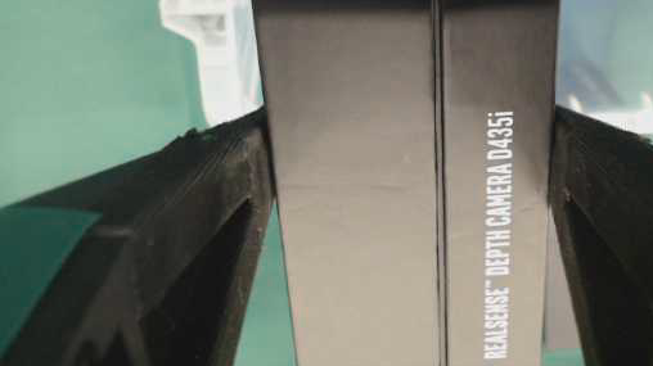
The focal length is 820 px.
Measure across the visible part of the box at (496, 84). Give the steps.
Physical size ≈ 2.0 cm
Edge pixels: (442, 84), (553, 84)
Apparent size = 553 − 442 = 111 px
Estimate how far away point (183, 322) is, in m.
0.127
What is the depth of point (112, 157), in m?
0.484
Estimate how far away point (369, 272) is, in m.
0.162
